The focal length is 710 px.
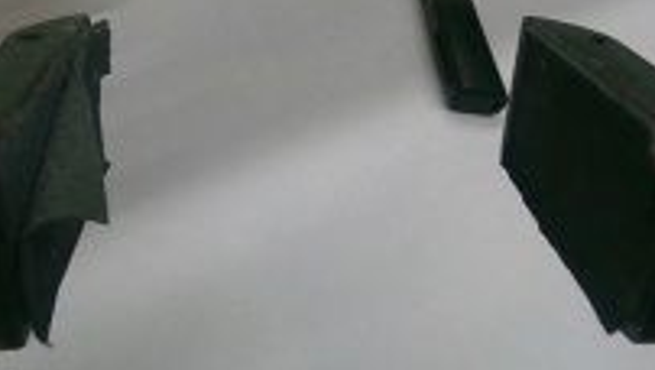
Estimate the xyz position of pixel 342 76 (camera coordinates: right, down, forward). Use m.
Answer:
(0.004, -0.034, 0.220)

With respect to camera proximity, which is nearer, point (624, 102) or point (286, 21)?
point (624, 102)

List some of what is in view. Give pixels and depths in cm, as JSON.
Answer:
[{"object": "bar", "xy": [462, 47], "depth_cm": 23.0}]

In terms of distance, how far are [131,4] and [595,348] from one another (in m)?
0.163

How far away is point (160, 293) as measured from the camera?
0.527 ft

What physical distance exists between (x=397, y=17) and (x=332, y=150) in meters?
0.070

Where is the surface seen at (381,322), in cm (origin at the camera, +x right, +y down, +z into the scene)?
(1.2, 3.2, 17.2)

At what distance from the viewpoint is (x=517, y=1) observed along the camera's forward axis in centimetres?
26.9

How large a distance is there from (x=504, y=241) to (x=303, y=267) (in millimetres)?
58

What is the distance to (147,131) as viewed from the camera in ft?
0.614

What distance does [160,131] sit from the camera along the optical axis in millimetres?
188

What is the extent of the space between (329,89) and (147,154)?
0.062 meters

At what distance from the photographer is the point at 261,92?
20.6cm

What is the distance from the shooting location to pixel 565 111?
9.7 centimetres

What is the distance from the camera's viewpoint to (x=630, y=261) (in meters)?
0.087

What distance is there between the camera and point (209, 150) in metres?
0.189

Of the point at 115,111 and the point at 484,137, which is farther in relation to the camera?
the point at 484,137
